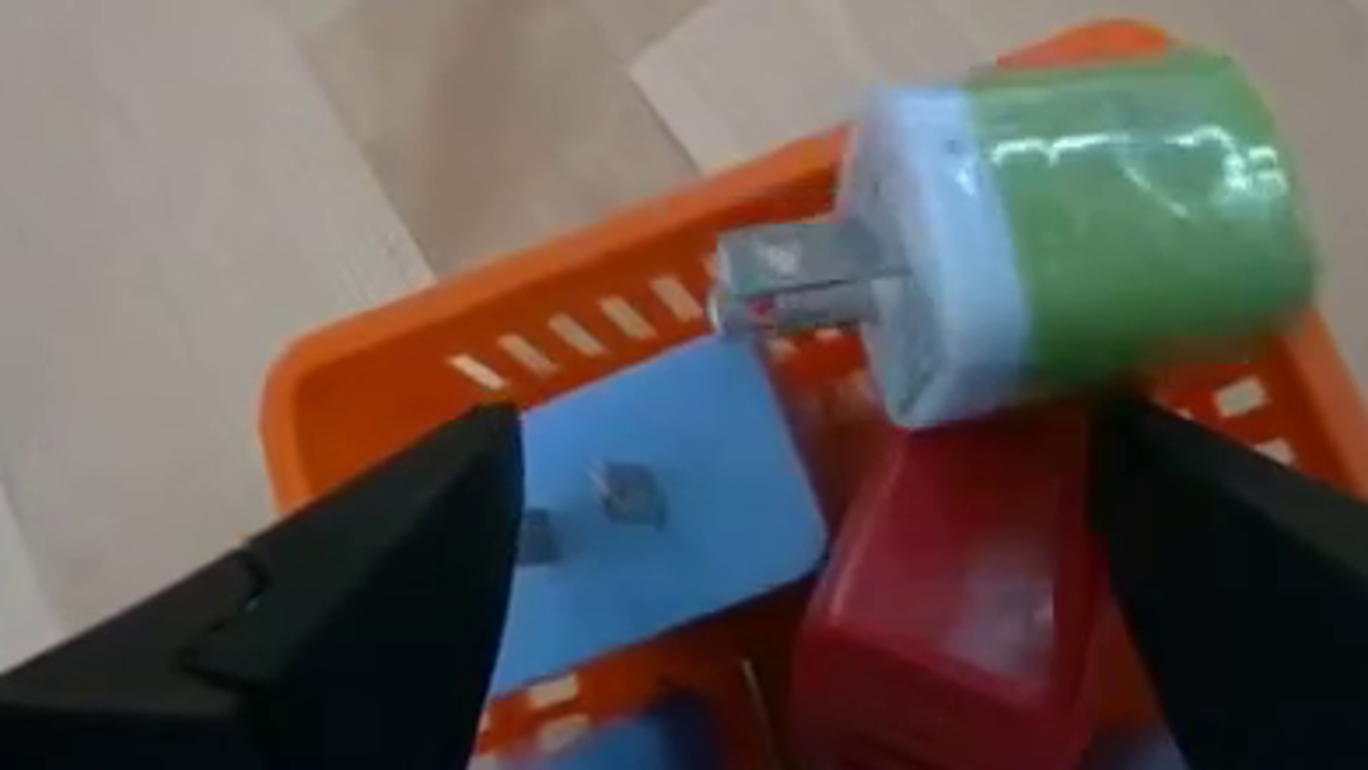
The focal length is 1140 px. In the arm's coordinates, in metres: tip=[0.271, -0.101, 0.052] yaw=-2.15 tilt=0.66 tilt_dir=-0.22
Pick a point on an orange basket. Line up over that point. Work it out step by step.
Orange basket: at (439, 351)
Spot straight below the gripper: (829, 457)
Offset right in the image ≈ -0.046 m
Offset up in the image ≈ 0.013 m
Image right, in the arm's axes = (cos(yaw), sin(yaw)) = (cos(-2.15), sin(-2.15)) = (-0.547, -0.837)
Image up, in the arm's axes = (-sin(yaw), cos(yaw)) = (0.837, -0.547)
Move = offset right × image right + offset up × image up = -0.046 × (-0.547, -0.837) + 0.013 × (0.837, -0.547) = (0.036, 0.031) m
New position = tip + move = (0.271, -0.101) + (0.036, 0.031) = (0.307, -0.070) m
Distance to move = √(0.036² + 0.031²) = 0.048 m
Lined up before moving (within 0.02 m)? 0.048 ≥ 0.02, so no
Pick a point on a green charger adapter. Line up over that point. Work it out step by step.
Green charger adapter: at (1103, 236)
Spot straight below the gripper: (829, 457)
Offset right in the image ≈ 0.026 m
Offset up in the image ≈ 0.016 m
Image right, in the arm's axes = (cos(yaw), sin(yaw)) = (cos(-2.15), sin(-2.15)) = (-0.547, -0.837)
Image up, in the arm's axes = (-sin(yaw), cos(yaw)) = (0.837, -0.547)
Move = offset right × image right + offset up × image up = 0.026 × (-0.547, -0.837) + 0.016 × (0.837, -0.547) = (-0.001, -0.031) m
New position = tip + move = (0.271, -0.101) + (-0.001, -0.031) = (0.270, -0.132) m
Distance to move = √((-0.001)² + (-0.031)²) = 0.031 m
Lined up before moving (within 0.02 m)? 0.031 ≥ 0.02, so no
